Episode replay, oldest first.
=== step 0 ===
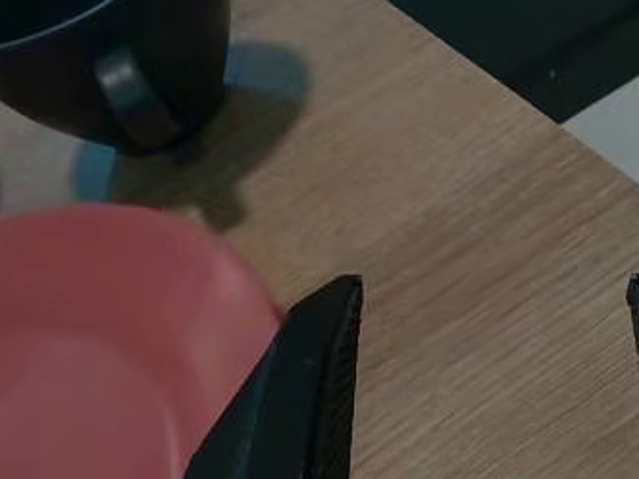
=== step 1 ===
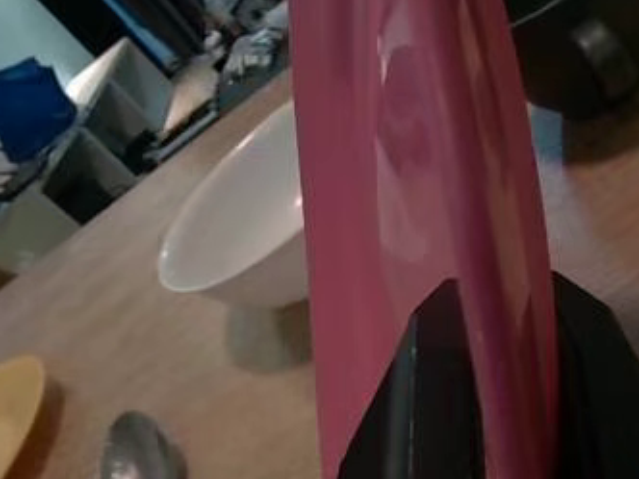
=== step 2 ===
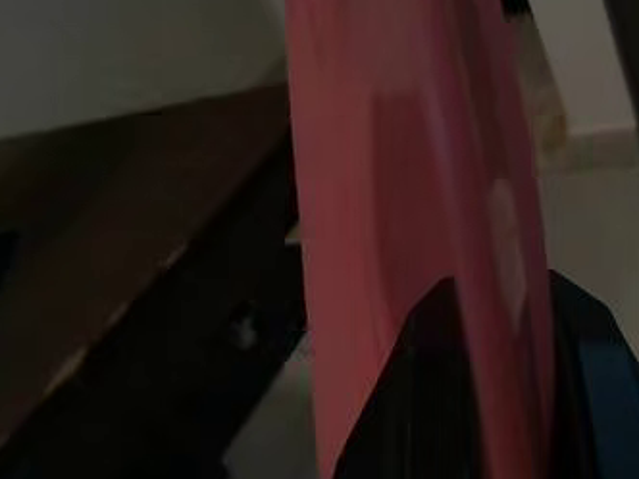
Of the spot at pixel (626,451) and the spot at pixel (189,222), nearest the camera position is the spot at pixel (626,451).
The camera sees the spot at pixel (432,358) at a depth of 0.078 m.
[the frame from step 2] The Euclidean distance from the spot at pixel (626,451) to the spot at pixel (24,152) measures 0.892 m.
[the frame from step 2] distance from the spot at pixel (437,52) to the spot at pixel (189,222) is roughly 0.483 m
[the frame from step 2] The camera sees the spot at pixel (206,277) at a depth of 0.546 m.
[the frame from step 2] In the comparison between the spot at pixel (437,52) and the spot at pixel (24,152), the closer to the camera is the spot at pixel (437,52).
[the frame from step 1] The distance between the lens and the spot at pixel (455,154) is 0.069 m.
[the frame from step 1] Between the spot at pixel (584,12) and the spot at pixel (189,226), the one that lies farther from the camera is the spot at pixel (189,226).
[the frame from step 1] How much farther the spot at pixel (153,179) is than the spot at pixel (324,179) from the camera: 0.517 m.
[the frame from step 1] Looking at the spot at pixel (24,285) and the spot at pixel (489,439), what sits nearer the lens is the spot at pixel (489,439).
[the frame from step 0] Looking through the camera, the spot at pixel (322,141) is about 0.247 m away.
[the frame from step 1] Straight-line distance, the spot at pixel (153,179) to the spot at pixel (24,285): 0.161 m.
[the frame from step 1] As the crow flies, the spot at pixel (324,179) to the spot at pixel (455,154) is 0.145 m.
